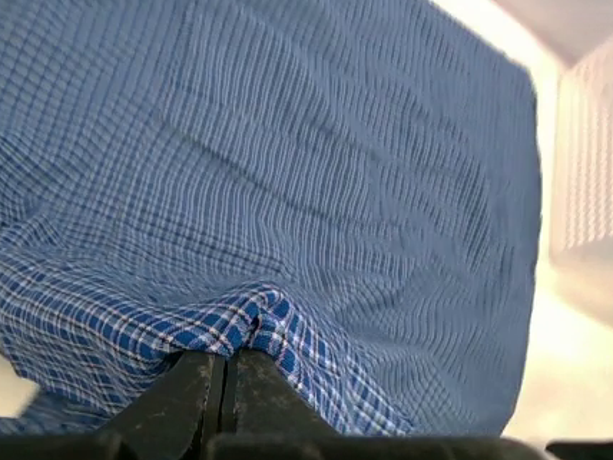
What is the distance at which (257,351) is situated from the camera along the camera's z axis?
0.116 m

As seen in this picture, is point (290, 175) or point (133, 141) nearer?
point (133, 141)

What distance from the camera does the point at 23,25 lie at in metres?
0.375

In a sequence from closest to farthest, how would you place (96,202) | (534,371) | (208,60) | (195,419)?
(195,419) < (96,202) < (208,60) < (534,371)

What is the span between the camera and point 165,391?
0.092 metres

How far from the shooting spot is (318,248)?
49.0 cm

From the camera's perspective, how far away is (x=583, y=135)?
0.729 meters

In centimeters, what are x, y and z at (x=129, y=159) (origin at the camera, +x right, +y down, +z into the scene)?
(-12.9, -5.1, 40.3)

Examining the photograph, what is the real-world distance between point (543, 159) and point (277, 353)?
0.700 metres

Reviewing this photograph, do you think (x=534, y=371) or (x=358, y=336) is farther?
(x=534, y=371)

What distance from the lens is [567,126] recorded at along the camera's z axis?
0.758 m

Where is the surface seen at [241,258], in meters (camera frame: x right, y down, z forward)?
(-0.052, 0.023, 0.441)

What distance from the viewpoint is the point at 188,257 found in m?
0.415

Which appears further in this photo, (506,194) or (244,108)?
(506,194)

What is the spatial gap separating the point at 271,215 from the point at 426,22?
0.316 meters

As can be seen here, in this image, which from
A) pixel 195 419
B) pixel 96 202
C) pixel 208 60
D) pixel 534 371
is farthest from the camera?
pixel 534 371

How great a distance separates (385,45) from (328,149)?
5.93 inches

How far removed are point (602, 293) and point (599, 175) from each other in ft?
0.574

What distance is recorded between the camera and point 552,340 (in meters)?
0.681

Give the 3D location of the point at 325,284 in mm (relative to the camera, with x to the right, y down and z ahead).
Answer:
(16, 47, 487)

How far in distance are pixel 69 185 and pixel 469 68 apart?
482 mm

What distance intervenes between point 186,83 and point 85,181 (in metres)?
0.118

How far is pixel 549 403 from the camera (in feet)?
2.163
